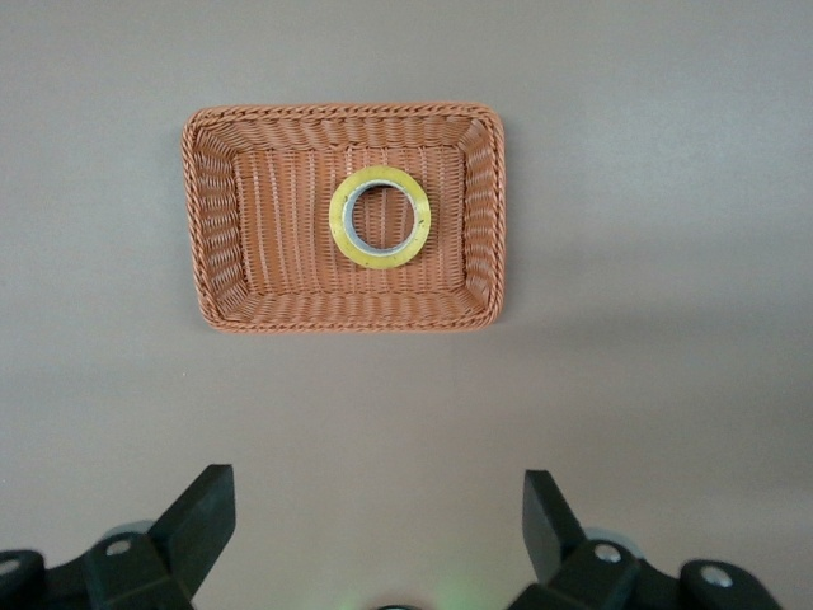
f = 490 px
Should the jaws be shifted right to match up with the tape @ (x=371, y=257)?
nope

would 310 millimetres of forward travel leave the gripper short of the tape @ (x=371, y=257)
yep

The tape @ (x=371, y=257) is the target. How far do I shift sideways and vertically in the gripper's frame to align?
34 millimetres left, then 87 millimetres up

